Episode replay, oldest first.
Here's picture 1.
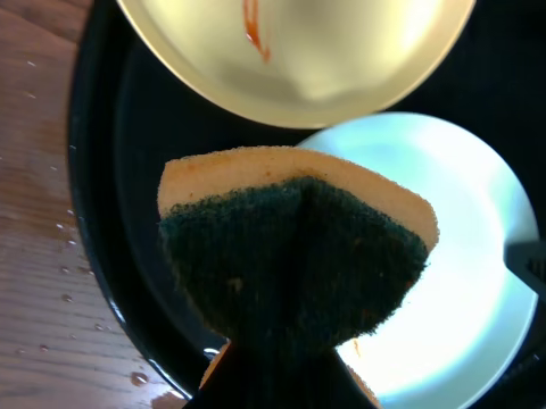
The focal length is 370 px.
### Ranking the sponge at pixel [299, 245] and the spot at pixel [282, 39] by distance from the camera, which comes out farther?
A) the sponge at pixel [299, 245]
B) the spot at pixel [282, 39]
B

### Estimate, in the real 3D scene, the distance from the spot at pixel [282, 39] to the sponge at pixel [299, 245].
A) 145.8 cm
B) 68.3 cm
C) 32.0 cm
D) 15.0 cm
D

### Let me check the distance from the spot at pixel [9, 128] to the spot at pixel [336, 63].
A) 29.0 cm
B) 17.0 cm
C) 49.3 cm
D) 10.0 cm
B

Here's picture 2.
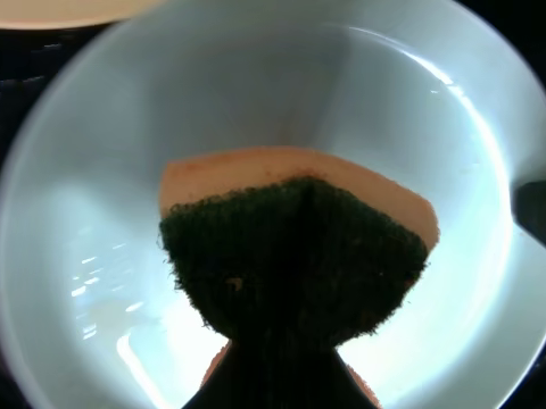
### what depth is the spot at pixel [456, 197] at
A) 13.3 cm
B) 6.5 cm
A

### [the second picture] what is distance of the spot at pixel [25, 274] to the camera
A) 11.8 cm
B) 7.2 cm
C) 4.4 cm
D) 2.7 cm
A

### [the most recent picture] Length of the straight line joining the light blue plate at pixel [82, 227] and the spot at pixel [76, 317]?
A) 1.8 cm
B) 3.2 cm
B

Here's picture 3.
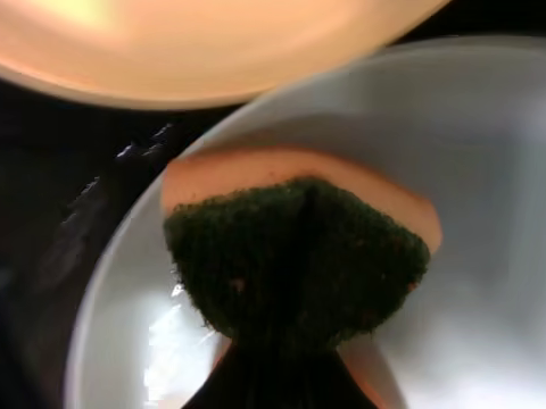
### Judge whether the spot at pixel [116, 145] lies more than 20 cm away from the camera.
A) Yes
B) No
B

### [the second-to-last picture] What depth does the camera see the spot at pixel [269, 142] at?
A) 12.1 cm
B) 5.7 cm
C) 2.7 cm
A

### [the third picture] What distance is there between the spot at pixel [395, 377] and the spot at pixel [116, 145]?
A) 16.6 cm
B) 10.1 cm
B

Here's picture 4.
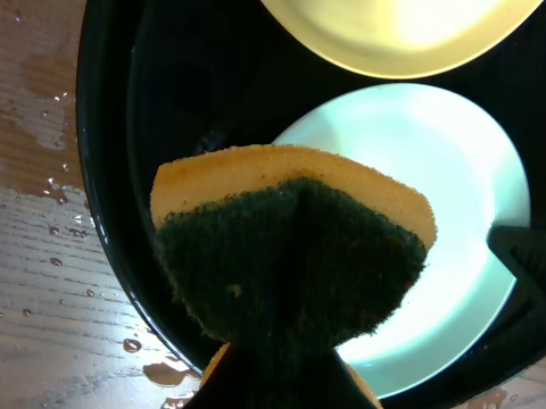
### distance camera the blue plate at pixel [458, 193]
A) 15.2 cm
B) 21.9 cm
B

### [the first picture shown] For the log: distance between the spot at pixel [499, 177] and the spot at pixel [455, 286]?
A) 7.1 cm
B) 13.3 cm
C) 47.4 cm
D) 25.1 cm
A

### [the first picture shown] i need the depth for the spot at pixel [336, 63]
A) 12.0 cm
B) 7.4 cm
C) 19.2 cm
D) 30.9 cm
C

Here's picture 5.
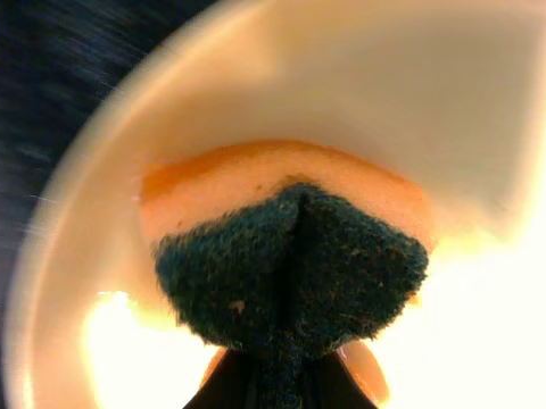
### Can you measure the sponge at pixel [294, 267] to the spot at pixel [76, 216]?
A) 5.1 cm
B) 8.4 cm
A

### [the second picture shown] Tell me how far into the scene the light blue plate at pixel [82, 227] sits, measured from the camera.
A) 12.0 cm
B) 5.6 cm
A

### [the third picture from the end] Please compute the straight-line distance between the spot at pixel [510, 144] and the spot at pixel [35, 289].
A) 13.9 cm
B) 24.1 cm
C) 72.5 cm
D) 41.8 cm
A

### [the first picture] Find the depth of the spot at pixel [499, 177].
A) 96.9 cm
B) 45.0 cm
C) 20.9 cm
C

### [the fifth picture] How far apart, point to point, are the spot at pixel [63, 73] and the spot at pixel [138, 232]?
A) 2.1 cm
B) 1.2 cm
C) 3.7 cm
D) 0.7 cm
C

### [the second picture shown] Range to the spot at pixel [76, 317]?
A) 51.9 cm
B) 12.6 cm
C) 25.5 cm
B

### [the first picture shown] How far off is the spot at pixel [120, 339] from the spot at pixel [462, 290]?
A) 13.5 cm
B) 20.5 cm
B

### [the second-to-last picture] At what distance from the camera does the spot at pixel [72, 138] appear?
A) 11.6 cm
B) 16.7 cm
B

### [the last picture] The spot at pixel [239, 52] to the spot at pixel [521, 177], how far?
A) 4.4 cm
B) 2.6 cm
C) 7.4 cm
C

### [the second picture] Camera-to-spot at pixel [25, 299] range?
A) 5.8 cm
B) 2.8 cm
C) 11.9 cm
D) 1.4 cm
C

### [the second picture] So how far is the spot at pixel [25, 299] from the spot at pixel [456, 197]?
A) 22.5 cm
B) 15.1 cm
B

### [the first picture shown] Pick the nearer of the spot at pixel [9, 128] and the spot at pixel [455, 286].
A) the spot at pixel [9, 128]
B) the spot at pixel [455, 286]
A

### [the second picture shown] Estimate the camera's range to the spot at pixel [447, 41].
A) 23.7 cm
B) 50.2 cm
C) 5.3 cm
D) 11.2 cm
D

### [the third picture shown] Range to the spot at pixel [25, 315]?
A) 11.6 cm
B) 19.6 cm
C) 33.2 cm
A

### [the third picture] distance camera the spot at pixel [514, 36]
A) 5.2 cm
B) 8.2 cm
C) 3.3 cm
B

